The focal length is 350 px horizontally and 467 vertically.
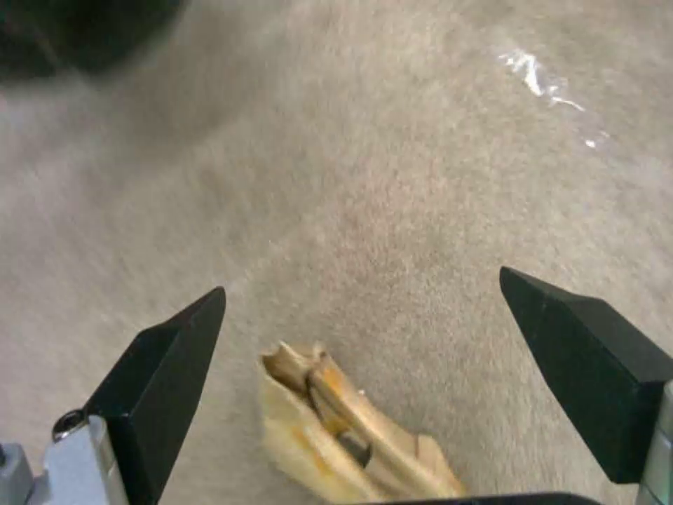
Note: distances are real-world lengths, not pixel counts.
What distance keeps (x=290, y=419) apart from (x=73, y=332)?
8.05 inches

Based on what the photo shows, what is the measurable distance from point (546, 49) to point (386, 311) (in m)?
0.38

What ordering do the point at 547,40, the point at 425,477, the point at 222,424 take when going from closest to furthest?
the point at 425,477 < the point at 222,424 < the point at 547,40

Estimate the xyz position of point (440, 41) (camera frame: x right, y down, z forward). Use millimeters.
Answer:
(141, -211, 465)

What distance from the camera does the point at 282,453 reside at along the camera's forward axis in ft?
0.83

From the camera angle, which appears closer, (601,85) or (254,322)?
(254,322)

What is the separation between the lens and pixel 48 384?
28.0 centimetres

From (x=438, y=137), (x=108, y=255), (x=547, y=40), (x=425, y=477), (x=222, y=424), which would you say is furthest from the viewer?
(x=547, y=40)

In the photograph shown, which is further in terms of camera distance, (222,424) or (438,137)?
(438,137)

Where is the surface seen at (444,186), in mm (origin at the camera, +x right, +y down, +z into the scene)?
(117, -51, 377)

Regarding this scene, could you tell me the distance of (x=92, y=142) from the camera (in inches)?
14.54

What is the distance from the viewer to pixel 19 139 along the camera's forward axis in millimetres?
365

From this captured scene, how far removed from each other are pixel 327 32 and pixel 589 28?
0.38 metres

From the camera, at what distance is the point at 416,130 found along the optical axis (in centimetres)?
40.4

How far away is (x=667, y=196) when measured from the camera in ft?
1.28

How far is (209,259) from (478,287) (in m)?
0.26

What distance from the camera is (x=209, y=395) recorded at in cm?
28.4

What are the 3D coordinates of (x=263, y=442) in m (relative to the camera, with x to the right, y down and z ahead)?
(-0.058, 0.116, 0.273)

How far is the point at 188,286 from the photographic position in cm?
31.7

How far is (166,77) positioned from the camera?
412mm

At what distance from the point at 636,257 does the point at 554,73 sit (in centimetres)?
20.8

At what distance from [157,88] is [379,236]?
0.961 feet

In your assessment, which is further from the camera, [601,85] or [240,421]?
[601,85]
